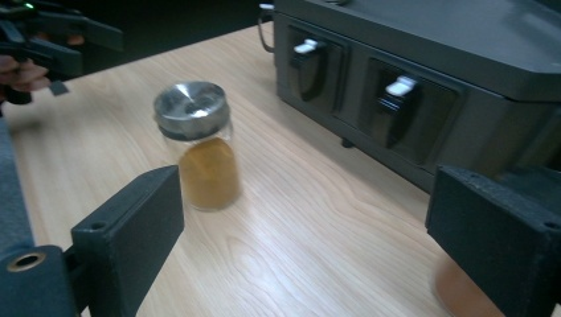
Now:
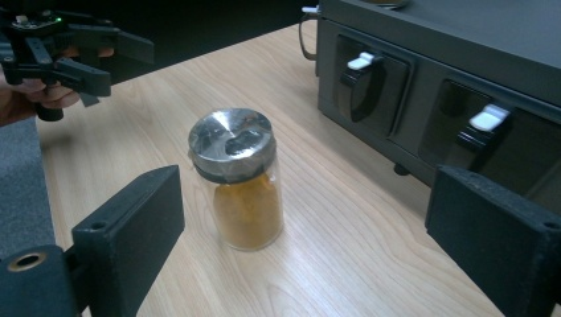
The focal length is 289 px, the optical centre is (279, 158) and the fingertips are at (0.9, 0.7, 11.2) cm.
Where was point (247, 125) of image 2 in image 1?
[205, 93]
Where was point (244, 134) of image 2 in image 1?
[201, 100]
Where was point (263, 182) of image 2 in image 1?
[220, 143]
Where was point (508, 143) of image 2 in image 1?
[421, 111]
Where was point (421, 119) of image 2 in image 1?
[357, 95]
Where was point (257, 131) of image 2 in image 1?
[212, 97]
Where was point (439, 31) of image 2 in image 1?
[364, 18]
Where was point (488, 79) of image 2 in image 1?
[402, 57]
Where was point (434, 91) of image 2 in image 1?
[364, 70]
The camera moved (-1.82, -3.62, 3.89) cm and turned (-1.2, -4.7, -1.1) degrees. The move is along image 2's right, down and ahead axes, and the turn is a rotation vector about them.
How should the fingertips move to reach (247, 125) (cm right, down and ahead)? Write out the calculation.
In image 1: (205, 93)
Lens distortion: small
With the camera's turn undone = (205, 93) rotated by (1.2, 4.7, 1.1) degrees = (231, 87)
Disparity in y = 87 - 125 = -38 px
Pixels from centre = 87 - 158 = -71 px
Depth = (focal length * move down - pixels from centre * move ahead) / disparity = (289 * (-3.62) - (-71) * 3.89) / (-38) = (-1046.18 - (-276.19)) / (-38) = -769.99 / (-38) = 20.3 cm
Right of the camera = (x - centre x) * depth / focal length = (247 - 279) * 20.3 / 289 = -2.2 cm
Down from the camera = (y - centre y) * depth / focal length = (125 - 158) * 20.3 / 289 = -2.3 cm
From the fingertips = (right, down, depth) - fingertips = (-2.2, -2.3, 20.3) - (0.9, 0.7, 11.2) = (-3.1, -3.0, 9.1) cm
Between the fingers? no
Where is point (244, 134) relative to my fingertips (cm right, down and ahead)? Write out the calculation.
In image 1: (201, 100)
Lens distortion: small
With the camera's turn undone = (201, 100) rotated by (1.2, 4.7, 1.1) degrees = (227, 94)
Disparity in y = 94 - 134 = -40 px
Pixels from centre = 94 - 158 = -64 px
Depth = (focal length * move down - pixels from centre * move ahead) / disparity = (289 * (-3.62) - (-64) * 3.89) / (-40) = (-1046.18 - (-248.96)) / (-40) = -797.22 / (-40) = 19.9 cm
Right of the camera = (x - centre x) * depth / focal length = (244 - 279) * 19.9 / 289 = -2.4 cm
Down from the camera = (y - centre y) * depth / focal length = (134 - 158) * 19.9 / 289 = -1.7 cm
From the fingertips = (right, down, depth) - fingertips = (-2.4, -1.7, 19.9) - (0.9, 0.7, 11.2) = (-3.3, -2.4, 8.7) cm
Between the fingers? no
